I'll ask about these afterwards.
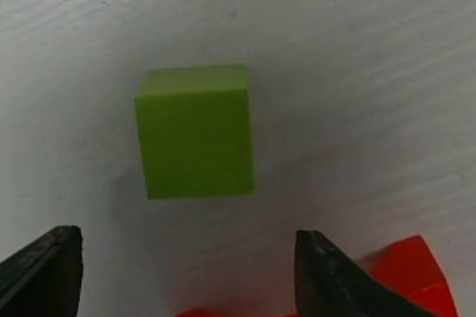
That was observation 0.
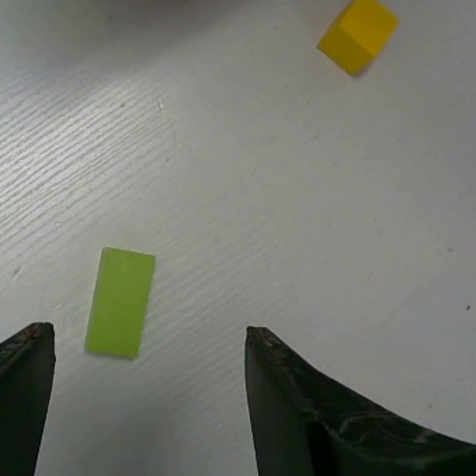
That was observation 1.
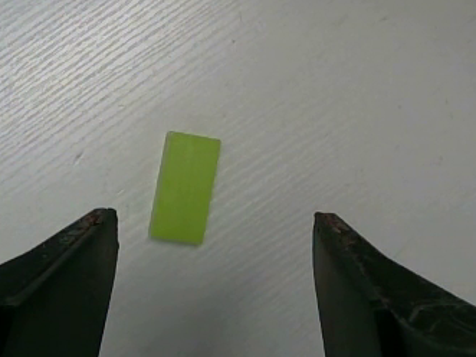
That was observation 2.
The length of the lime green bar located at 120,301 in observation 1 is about 5.1 cm.
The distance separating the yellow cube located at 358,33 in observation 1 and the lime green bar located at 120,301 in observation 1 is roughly 17.8 cm.
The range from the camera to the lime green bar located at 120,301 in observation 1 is 26.2 cm.
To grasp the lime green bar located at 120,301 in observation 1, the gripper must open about 2.5 cm.
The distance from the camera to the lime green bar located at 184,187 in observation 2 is 26.2 cm.
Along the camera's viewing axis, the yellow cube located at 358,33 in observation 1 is 27.3 cm out.
